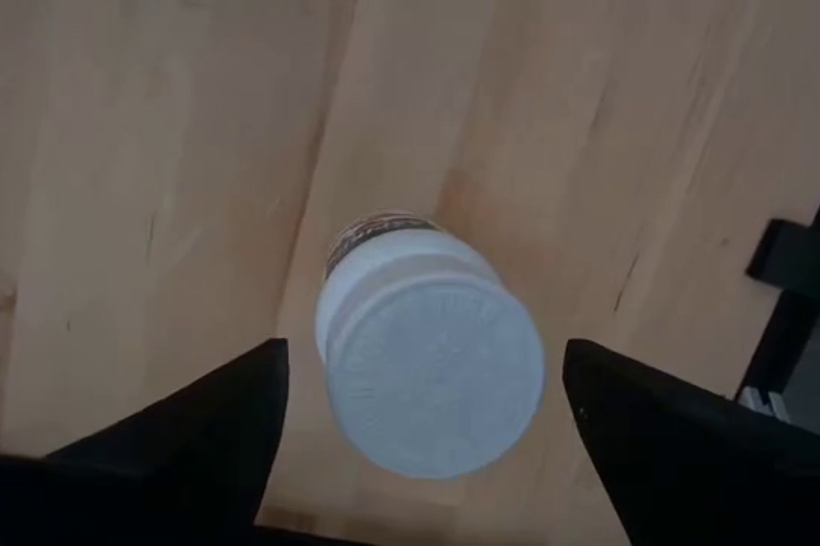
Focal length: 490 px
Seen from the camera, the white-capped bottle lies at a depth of nine centimetres.
